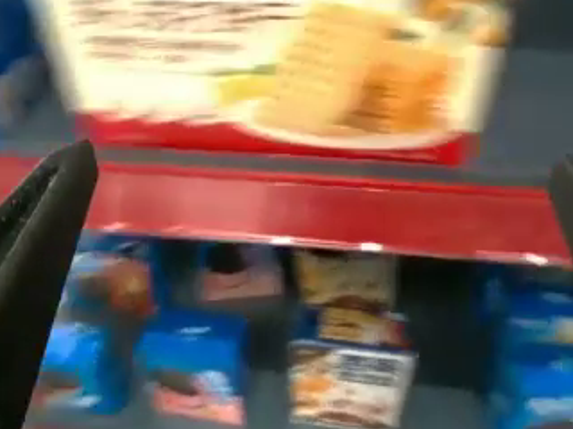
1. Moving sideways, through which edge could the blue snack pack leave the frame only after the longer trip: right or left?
Right.
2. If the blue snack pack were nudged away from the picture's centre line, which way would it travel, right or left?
Left.
